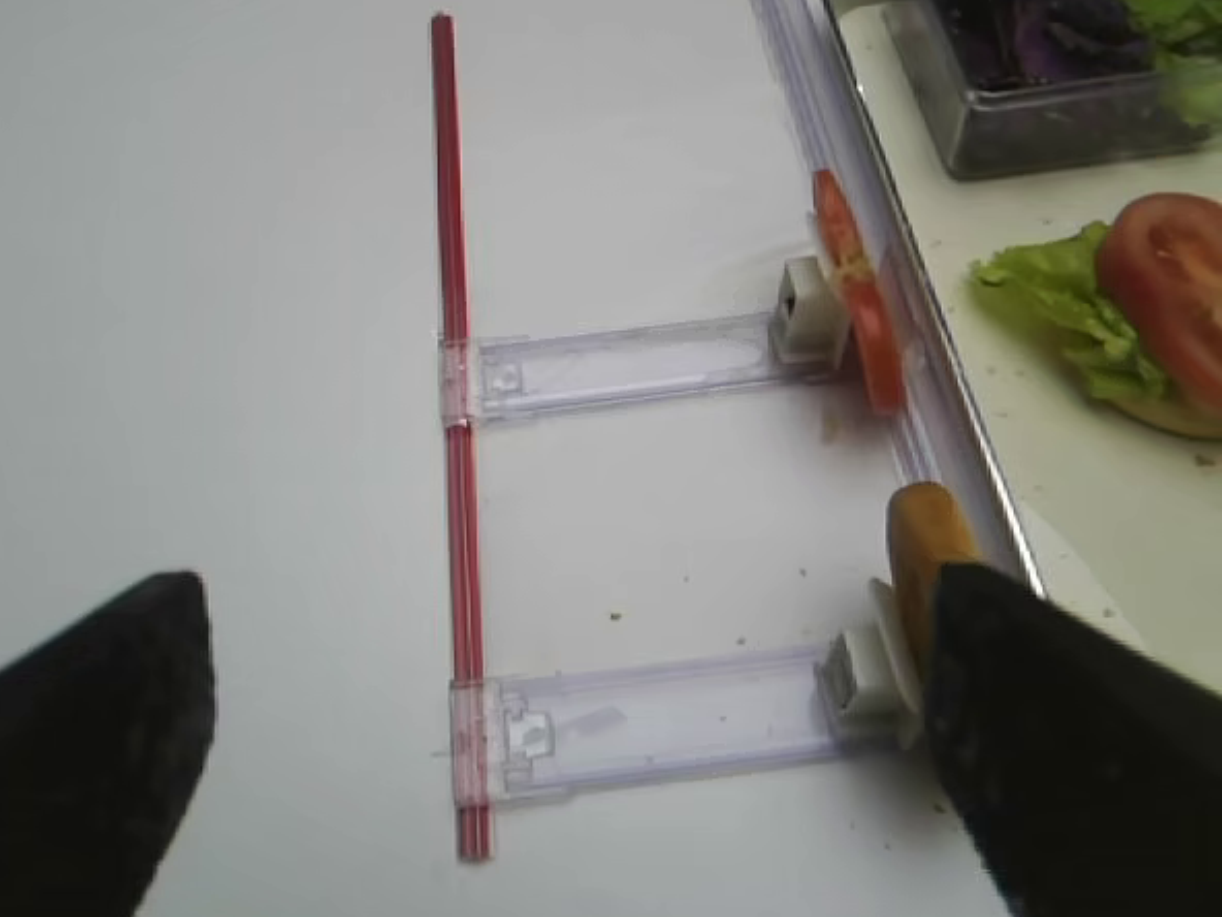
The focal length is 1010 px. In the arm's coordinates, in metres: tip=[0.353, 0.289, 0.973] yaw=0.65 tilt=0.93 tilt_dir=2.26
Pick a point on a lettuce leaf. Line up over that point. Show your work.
Lettuce leaf: at (1041, 288)
Where the gripper would land: (602, 875)
Error right in the image: about 0.170 m
Error up in the image: about 0.192 m
Image right, in the arm's axes = (cos(yaw), sin(yaw)) = (cos(0.65), sin(0.65)) = (0.796, 0.605)
Image up, in the arm's axes = (-sin(yaw), cos(yaw)) = (-0.605, 0.796)
Move = error right * image right + error up * image up = 0.170 * (0.796, 0.605) + 0.192 * (-0.605, 0.796) = (0.019, 0.256) m
Target = tip + move = (0.353, 0.289) + (0.019, 0.256) = (0.372, 0.545) m
Distance to move = sqrt(0.019^2 + 0.256^2) = 0.257 m
Lined up to begin with (within 0.02 m)? 0.257 >= 0.02, so no
